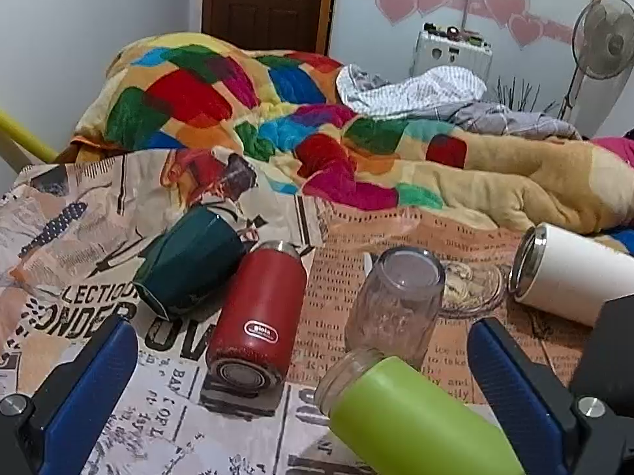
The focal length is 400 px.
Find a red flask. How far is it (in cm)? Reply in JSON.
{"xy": [259, 316], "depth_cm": 27.2}
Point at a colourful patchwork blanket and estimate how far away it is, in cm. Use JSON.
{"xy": [301, 121], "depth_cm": 86.7}
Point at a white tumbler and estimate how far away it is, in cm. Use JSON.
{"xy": [578, 274], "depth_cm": 30.4}
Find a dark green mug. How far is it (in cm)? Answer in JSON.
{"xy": [187, 261], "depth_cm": 31.3}
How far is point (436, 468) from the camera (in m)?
0.16
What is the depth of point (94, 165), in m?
0.69
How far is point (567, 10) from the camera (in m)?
1.65
